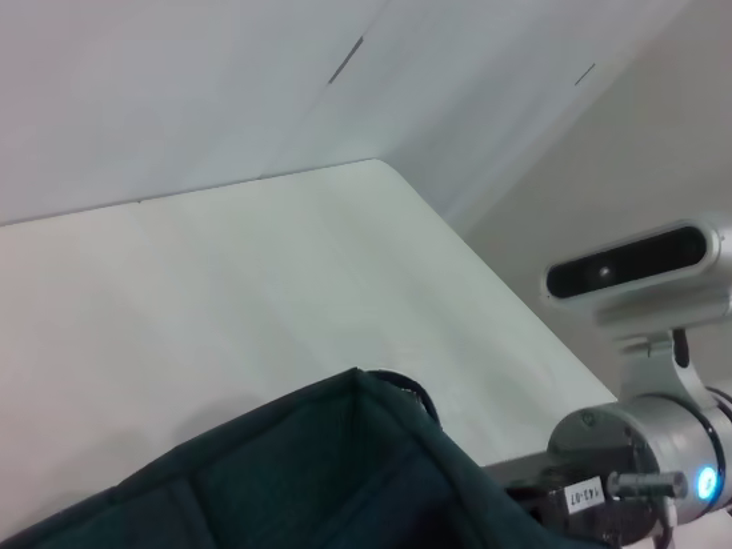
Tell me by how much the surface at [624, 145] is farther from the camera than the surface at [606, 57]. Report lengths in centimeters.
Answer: approx. 30.2 centimetres
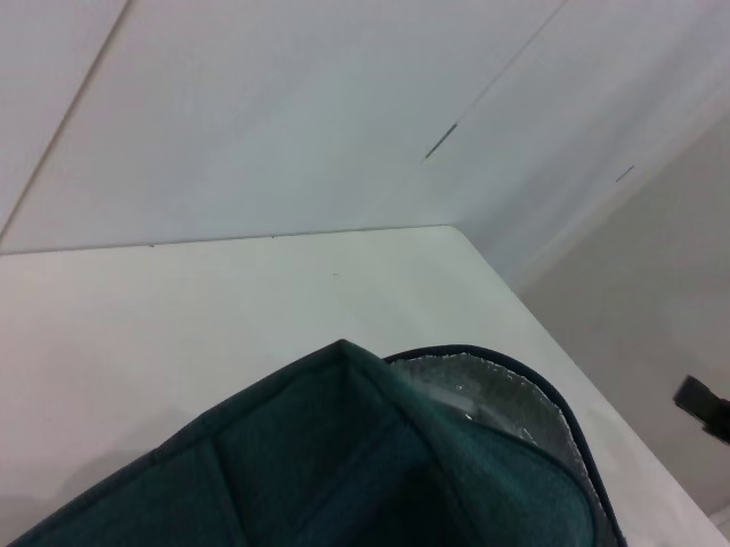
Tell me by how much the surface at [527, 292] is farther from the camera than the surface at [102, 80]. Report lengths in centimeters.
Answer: approx. 142.9 centimetres
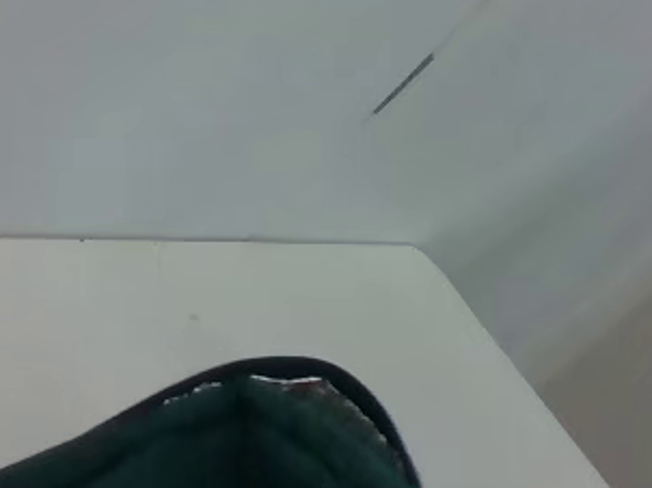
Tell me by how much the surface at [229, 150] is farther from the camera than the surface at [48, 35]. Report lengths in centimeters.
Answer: approx. 16.0 centimetres
